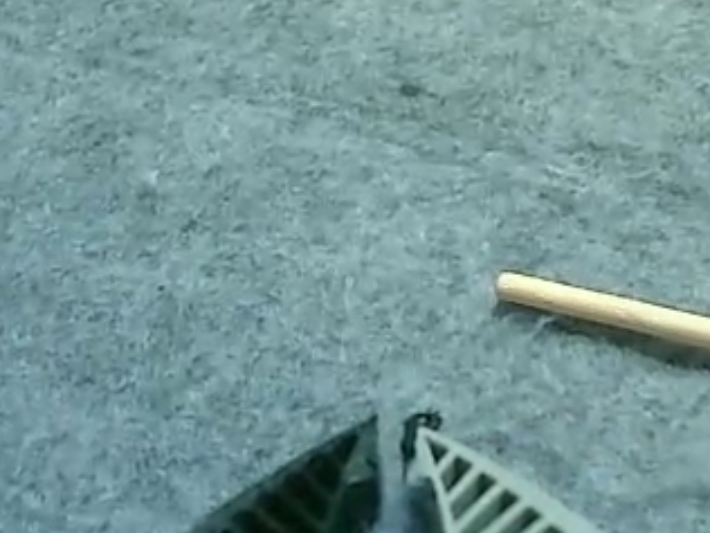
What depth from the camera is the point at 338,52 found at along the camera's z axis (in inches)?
9.52

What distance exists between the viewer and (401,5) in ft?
0.803

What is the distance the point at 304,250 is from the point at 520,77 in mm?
62

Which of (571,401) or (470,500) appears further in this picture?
(571,401)

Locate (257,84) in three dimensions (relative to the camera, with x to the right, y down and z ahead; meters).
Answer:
(-0.023, -0.043, 0.242)

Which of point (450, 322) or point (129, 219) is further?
point (129, 219)

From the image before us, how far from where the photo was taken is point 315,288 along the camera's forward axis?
0.693ft

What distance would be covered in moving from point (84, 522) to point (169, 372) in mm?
33

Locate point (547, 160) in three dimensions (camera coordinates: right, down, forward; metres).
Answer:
(0.041, -0.022, 0.214)

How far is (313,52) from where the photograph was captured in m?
0.243

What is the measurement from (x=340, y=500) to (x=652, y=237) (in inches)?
4.08

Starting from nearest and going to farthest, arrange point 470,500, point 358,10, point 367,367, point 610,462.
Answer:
point 470,500 < point 610,462 < point 367,367 < point 358,10

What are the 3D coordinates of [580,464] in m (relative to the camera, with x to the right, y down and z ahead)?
(0.041, 0.036, 0.180)

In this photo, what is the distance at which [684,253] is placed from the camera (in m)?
0.196

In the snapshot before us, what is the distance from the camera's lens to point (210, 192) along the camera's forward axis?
0.753 ft

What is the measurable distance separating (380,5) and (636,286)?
9.7 centimetres

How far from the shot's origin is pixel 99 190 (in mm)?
236

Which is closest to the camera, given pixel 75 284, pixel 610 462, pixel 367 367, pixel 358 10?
pixel 610 462

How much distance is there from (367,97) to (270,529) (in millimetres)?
137

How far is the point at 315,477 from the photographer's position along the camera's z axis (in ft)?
0.418

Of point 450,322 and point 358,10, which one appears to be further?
point 358,10

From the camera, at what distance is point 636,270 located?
0.196 meters

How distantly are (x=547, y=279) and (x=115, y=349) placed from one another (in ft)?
0.296
